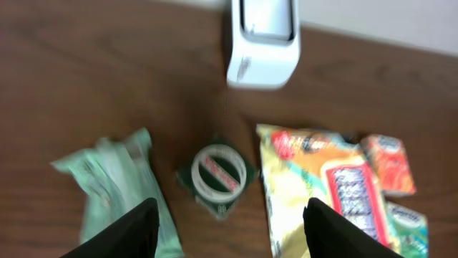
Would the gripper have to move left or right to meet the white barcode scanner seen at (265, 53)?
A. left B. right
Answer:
B.
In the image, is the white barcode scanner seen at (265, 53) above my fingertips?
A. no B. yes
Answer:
B.
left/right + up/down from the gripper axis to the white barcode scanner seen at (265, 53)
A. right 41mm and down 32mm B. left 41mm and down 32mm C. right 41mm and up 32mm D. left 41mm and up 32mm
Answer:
C.
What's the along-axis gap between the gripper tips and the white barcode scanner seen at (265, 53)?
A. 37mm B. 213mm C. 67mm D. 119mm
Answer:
B.
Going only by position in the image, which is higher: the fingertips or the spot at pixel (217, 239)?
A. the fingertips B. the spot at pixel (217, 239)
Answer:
A.
